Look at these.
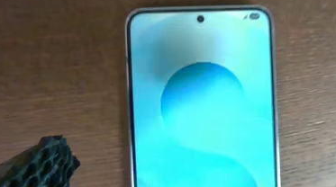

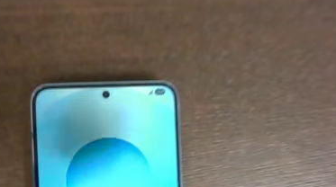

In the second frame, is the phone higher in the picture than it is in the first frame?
No
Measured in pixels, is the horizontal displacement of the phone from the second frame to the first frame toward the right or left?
Right
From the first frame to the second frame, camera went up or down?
Up
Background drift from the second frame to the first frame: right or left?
Right
